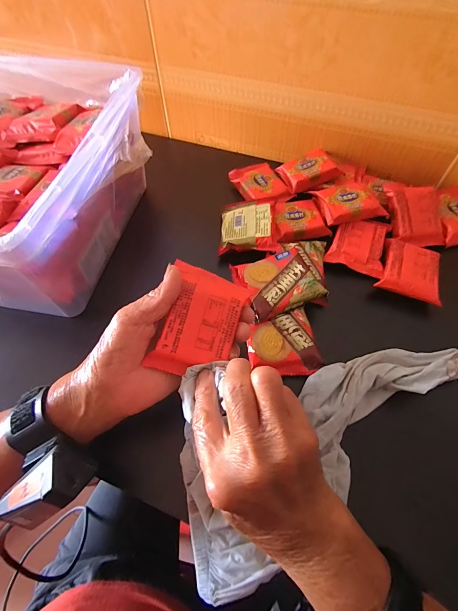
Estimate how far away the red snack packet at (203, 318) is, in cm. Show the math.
Edges: (214, 273), (180, 376)
Real size ~ 9.0 cm
Size in the image = sqrt((214 - 180)**2 + (376 - 273)**2) = 108 px
Focal length ~ 300 px
Distance = focal length * real size / size in the image = 300 * 9.0 / 108 = 25.0 cm
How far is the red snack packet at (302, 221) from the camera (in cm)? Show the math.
Edges: (276, 232), (331, 232)
Real size ~ 7.5 cm
Size in the image = 331 - 276 = 55 px
Distance = focal length * real size / size in the image = 300 * 7.5 / 55 = 40.9 cm
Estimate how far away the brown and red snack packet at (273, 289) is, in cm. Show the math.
Edges: (235, 284), (306, 254)
Real size ~ 8.6 cm
Size in the image = sqrt((306 - 235)**2 + (284 - 254)**2) = 77 px
Distance = focal length * real size / size in the image = 300 * 8.6 / 77 = 33.5 cm
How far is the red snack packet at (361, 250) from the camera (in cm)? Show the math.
Edges: (325, 254), (383, 272)
Real size ~ 7.7 cm
Size in the image = sqrt((383 - 325)**2 + (272 - 254)**2) = 61 px
Distance = focal length * real size / size in the image = 300 * 7.7 / 61 = 37.9 cm
